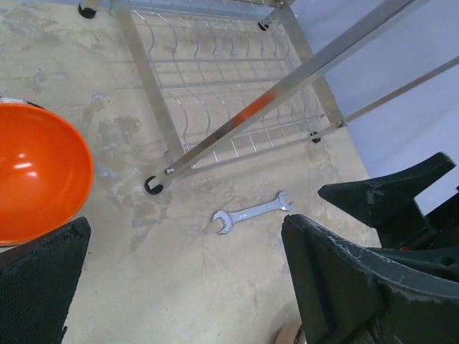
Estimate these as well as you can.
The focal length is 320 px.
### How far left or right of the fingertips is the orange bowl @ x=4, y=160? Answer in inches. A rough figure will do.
left 6

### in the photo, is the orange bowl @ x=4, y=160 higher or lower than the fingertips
higher

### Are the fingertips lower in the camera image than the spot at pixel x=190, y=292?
no

